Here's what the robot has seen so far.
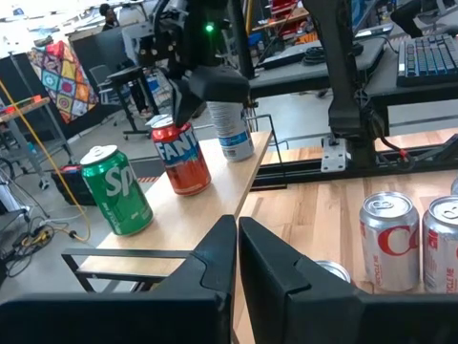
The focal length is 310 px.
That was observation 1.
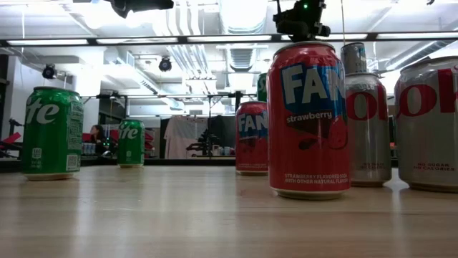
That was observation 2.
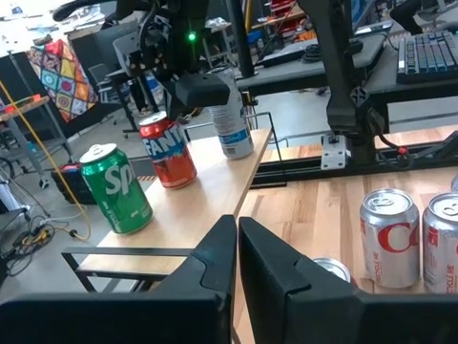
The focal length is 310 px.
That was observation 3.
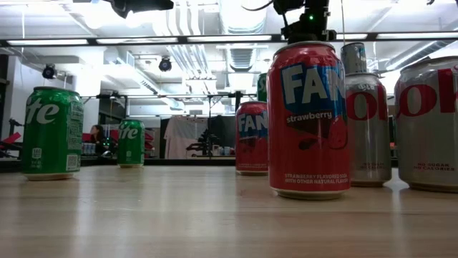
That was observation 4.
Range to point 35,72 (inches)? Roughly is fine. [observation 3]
Roughly 195 in
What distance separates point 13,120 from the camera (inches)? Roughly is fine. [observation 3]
Roughly 138 in
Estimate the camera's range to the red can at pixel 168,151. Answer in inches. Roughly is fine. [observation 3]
Roughly 19 in
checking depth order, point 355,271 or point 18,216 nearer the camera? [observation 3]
Point 355,271
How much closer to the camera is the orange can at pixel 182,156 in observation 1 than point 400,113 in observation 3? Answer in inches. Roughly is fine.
91 in
